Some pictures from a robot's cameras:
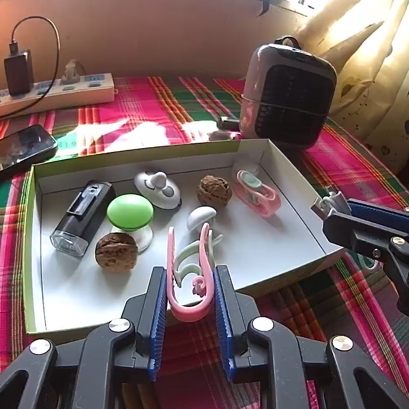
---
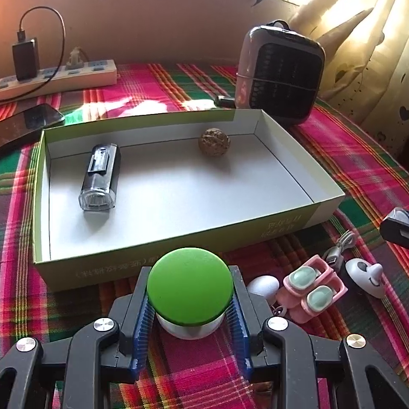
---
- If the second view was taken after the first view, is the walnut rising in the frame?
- yes
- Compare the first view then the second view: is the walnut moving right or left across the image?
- right
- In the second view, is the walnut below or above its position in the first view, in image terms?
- above
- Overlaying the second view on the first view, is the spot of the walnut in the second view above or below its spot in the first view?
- above
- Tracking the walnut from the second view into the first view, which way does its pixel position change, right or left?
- left
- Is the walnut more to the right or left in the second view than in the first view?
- right
